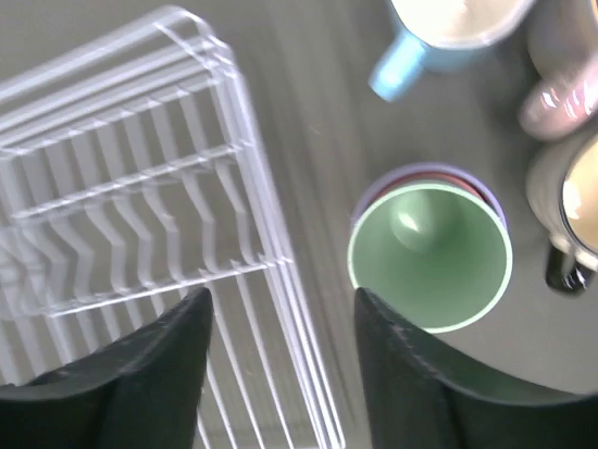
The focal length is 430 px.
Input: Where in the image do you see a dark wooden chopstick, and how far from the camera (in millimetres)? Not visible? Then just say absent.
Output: absent
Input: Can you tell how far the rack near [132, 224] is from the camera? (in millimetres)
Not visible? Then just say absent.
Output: 427 millimetres
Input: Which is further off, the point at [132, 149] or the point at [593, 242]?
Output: the point at [132, 149]
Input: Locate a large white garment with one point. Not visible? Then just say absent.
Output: absent
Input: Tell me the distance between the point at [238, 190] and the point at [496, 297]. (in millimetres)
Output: 250 millimetres
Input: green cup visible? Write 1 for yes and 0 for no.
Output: 1
